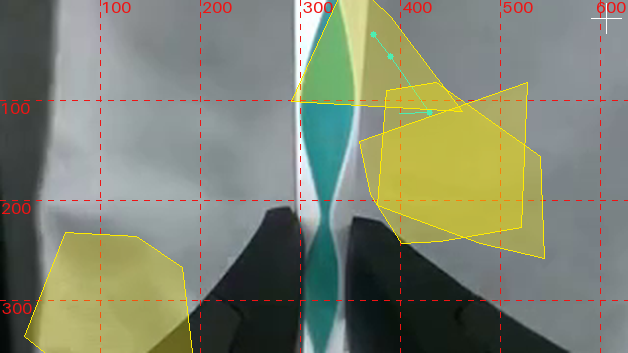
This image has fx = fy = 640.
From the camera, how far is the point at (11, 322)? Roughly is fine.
6 inches
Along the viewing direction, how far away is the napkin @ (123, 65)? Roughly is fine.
5 inches
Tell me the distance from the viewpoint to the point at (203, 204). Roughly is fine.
6 inches
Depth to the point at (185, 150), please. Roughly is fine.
6 inches
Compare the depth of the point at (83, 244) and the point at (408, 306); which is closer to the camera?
The point at (408, 306)
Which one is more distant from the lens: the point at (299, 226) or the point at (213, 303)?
The point at (299, 226)
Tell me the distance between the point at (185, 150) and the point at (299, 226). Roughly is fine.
2 inches
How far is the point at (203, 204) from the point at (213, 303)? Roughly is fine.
3 inches
